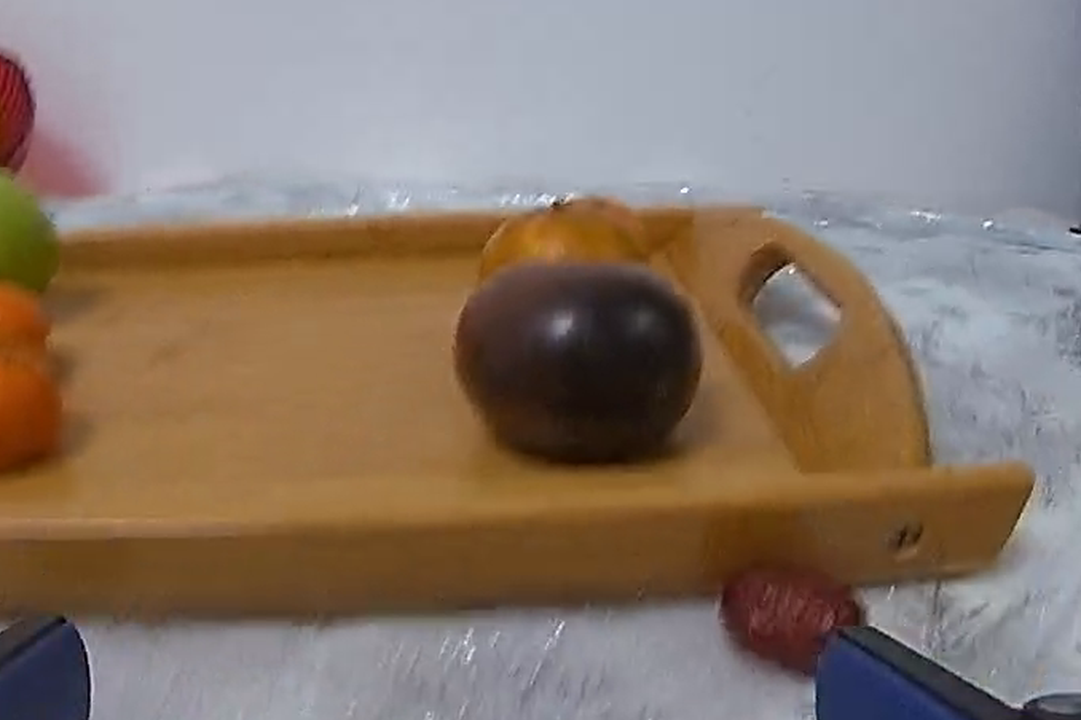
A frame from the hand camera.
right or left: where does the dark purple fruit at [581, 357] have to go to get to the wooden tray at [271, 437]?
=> left
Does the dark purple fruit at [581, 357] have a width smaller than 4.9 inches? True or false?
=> true
